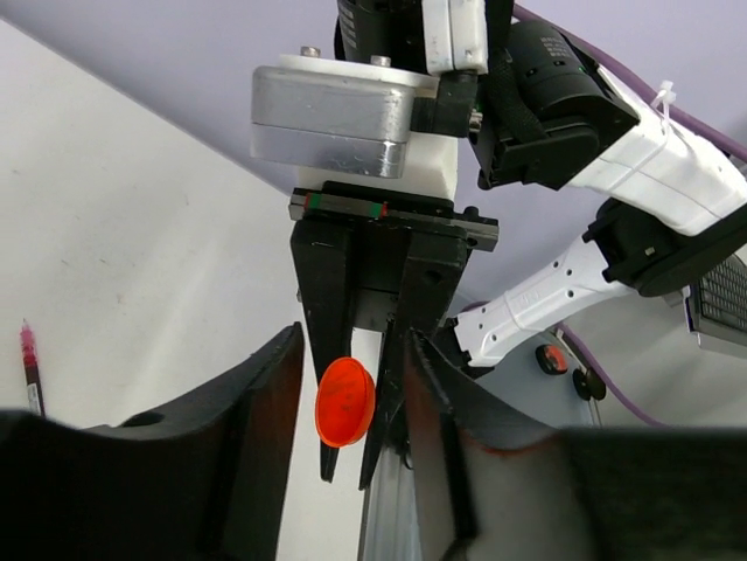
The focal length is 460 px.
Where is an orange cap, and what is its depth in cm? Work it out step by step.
Location: (346, 396)
Opposite edges: (345, 358), (345, 444)
Apparent size = 444 - 358 = 86 px
Physical size: about 2.7 cm
Distance from the camera = focal length * physical size / apparent size = 460 * 2.7 / 86 = 14.4 cm
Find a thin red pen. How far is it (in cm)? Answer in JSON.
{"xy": [27, 336], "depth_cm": 41.3}
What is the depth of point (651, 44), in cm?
58.0
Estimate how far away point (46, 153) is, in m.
0.520
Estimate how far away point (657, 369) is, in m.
1.197
